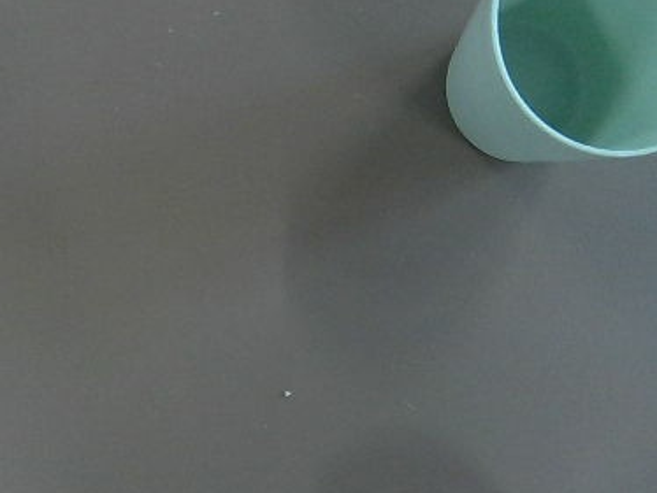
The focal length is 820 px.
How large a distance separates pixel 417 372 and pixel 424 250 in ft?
0.154

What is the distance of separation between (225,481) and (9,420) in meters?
0.084

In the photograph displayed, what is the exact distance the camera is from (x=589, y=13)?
308mm

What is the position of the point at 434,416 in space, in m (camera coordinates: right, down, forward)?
(0.041, 0.065, 0.313)

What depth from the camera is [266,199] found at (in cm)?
30.9

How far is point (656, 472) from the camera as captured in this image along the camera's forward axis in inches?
12.77

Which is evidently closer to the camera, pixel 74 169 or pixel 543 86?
pixel 74 169

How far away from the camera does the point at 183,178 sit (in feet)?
1.001

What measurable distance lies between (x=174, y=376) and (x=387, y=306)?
85 millimetres

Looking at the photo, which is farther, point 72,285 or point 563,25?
point 563,25

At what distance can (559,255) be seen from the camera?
32.3 centimetres

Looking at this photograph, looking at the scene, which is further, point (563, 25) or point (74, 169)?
point (563, 25)

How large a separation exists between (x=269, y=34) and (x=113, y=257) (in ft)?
0.335

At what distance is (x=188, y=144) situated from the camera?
0.306 meters

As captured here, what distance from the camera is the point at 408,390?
1.025 ft

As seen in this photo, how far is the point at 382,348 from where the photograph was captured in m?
0.312

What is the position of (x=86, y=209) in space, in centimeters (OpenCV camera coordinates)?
(-9.0, -1.4, 29.9)

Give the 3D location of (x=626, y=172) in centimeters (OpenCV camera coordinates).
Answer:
(11.4, -2.8, 32.9)

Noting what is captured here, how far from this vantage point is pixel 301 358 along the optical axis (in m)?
0.308

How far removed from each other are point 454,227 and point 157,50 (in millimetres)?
130

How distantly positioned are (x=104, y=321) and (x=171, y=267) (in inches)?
1.27
